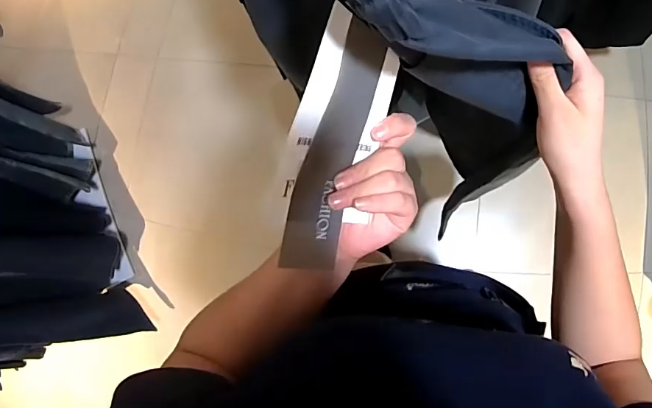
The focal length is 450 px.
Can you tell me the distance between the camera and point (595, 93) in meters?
0.267

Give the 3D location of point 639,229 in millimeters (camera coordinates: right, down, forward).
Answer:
(1007, 147, 1228)

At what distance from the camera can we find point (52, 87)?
167.3 centimetres

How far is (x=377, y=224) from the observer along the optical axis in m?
0.335

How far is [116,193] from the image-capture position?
5.015 feet

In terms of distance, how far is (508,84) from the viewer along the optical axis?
0.290 meters

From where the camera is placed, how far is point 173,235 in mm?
1497

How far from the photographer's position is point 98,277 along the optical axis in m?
1.422

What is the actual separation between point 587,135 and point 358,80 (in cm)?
16.5

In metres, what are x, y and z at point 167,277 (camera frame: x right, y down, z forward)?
(-0.530, 0.268, 1.465)

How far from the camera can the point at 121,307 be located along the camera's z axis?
1300mm

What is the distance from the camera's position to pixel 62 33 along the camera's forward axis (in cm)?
168.2

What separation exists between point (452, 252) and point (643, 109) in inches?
32.26

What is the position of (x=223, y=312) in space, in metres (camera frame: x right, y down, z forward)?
(-0.088, 0.097, 0.382)
